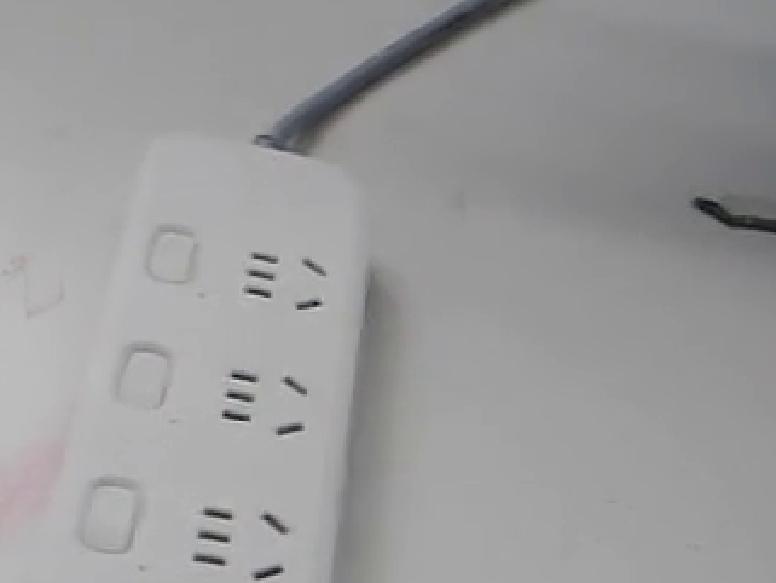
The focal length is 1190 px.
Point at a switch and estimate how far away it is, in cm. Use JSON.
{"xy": [109, 521], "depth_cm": 28.0}
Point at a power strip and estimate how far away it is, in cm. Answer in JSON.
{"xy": [189, 526], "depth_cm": 28.3}
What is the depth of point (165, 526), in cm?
28.2
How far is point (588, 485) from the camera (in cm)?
35.3
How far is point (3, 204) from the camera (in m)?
0.364
